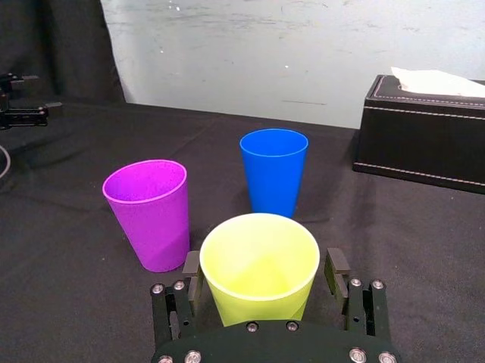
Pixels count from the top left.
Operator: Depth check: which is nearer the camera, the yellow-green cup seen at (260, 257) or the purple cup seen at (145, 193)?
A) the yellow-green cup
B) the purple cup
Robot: A)
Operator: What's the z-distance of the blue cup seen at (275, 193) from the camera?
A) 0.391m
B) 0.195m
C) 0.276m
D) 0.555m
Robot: C)
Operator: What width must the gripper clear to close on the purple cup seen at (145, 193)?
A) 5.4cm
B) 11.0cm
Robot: A)
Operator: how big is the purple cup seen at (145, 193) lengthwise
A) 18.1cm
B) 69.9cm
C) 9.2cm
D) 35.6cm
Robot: C)
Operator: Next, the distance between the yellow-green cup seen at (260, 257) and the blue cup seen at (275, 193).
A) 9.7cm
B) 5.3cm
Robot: A)
